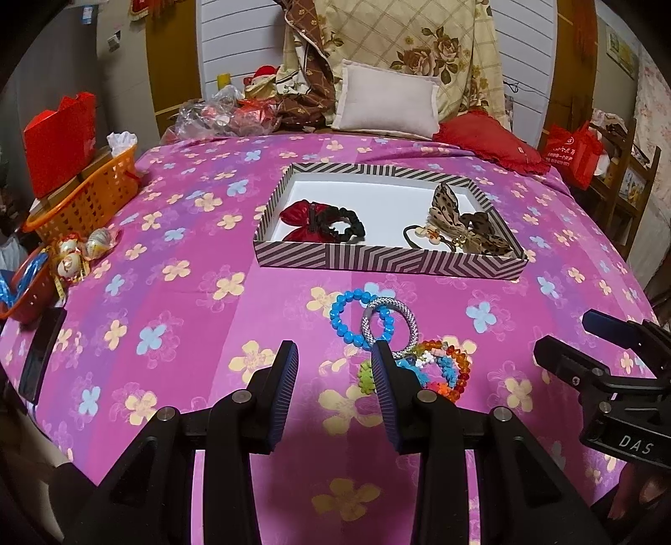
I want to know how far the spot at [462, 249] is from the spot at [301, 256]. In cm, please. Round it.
21 cm

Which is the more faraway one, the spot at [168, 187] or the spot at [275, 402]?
the spot at [168, 187]

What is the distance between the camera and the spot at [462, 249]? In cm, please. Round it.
31 cm

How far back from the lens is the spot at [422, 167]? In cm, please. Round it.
51 cm

